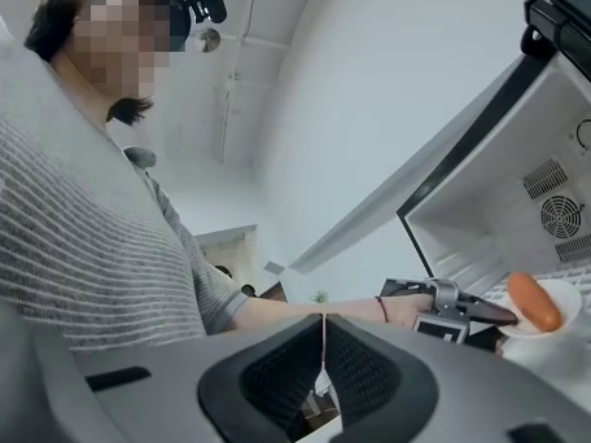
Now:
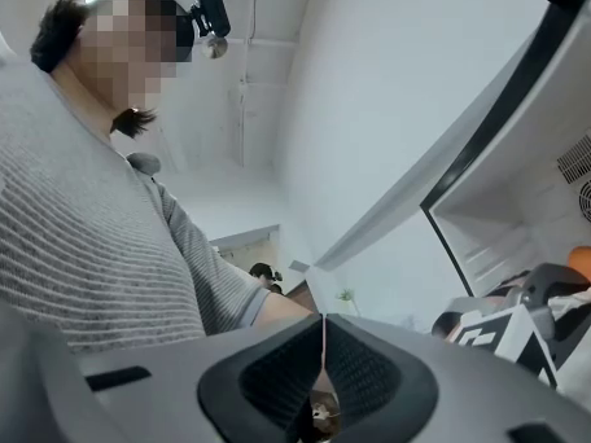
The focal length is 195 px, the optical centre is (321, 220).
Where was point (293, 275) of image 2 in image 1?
[267, 276]
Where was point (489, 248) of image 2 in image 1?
[457, 253]
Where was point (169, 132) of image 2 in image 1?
[151, 123]
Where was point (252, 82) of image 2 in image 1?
[240, 79]
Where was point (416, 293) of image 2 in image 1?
hidden
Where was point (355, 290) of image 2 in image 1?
[329, 293]
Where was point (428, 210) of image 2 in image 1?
[403, 217]
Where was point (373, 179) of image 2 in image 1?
[353, 185]
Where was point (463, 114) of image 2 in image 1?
[442, 130]
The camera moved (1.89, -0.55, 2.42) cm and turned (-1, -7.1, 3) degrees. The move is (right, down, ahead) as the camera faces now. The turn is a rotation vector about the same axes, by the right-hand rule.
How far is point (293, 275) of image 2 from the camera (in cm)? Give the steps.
Match in image 1: (267, 276)
Lens distortion: small
With the camera's turn undone = (267, 276) rotated by (1, 7.1, -3) degrees = (295, 273)
Disparity in x = 295 - 293 = 2 px, too small to triangulate
Estimated depth ~ 282.8 cm
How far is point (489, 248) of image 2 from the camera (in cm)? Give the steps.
Match in image 1: (457, 253)
Lens distortion: too large to triangulate
Estimated depth ~ 31.0 cm
